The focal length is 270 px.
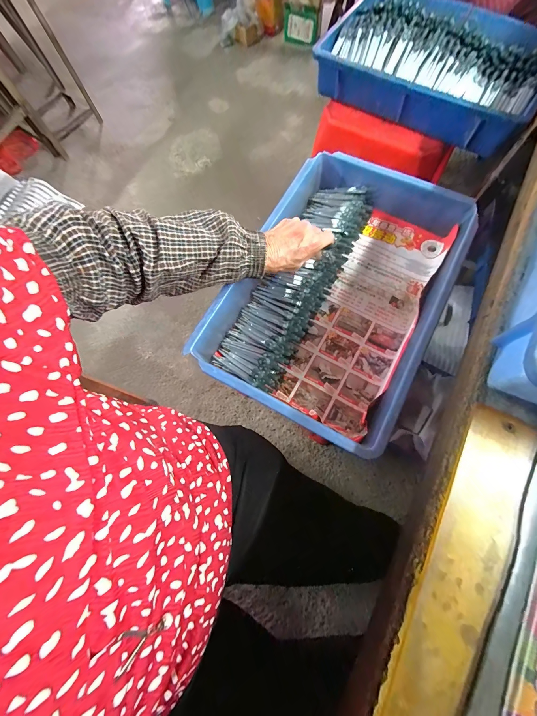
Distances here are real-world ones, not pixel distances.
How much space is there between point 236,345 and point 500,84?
683mm

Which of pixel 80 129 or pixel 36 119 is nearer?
pixel 36 119

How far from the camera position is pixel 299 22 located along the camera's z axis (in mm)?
1322

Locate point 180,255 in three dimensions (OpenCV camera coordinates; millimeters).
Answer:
(-106, -123, 325)

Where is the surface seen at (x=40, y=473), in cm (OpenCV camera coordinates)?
(-14.1, 7.2, 16.7)

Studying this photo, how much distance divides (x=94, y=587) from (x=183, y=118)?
1.745 m

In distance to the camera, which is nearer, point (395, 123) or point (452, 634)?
point (452, 634)

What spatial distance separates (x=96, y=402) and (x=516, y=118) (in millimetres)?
780

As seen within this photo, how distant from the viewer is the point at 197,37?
149.7cm

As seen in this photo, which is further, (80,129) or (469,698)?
(80,129)

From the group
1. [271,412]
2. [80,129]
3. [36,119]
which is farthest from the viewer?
[80,129]

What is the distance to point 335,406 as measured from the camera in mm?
415

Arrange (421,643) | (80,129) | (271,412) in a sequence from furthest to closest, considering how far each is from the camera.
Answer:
(80,129) > (271,412) > (421,643)

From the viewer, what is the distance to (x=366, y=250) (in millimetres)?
489

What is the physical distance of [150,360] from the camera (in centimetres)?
97.3

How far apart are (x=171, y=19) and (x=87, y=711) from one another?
2631 millimetres

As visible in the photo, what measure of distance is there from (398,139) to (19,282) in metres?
0.726

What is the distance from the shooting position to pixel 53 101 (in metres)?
1.338

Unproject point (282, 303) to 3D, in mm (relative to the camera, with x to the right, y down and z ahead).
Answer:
(22, -87, 430)

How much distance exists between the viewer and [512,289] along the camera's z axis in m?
0.278

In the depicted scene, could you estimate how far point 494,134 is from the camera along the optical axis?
19.50 inches

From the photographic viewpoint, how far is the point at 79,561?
0.170m

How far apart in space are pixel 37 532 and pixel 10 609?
33mm
